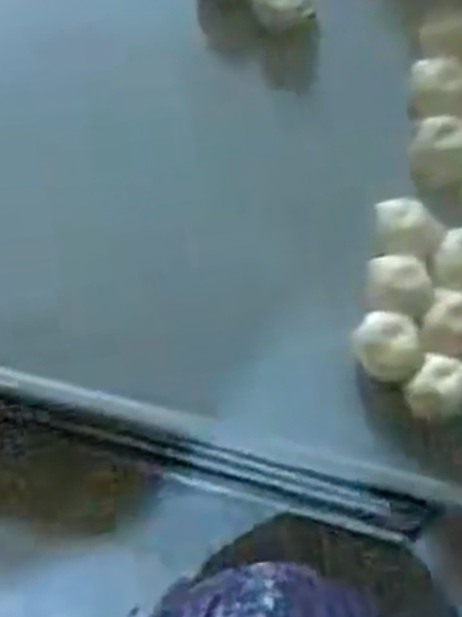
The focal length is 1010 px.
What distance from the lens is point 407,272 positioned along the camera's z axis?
1.964 feet

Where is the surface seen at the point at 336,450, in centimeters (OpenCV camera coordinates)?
(6.2, 8.3, 60.7)

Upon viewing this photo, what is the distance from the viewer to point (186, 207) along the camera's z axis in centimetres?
63.1

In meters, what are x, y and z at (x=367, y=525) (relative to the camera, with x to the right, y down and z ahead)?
(0.081, 0.129, 0.616)

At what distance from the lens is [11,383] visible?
60.2cm

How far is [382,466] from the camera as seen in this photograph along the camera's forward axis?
1.979ft

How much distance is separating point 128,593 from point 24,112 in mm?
300

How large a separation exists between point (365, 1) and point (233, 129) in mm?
113

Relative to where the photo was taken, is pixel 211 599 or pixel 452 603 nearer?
pixel 211 599

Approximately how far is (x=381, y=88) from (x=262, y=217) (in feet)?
0.353

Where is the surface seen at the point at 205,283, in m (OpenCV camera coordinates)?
(-0.016, -0.016, 0.630)

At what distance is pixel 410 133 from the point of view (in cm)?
62.2

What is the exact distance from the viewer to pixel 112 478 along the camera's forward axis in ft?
2.035

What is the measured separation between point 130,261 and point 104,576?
192mm

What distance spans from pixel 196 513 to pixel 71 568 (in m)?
0.083

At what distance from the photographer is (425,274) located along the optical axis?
0.600 metres

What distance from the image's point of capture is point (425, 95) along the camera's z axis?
0.624 m

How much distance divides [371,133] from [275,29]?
0.287ft

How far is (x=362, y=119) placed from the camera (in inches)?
24.54

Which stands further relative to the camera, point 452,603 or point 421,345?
point 452,603
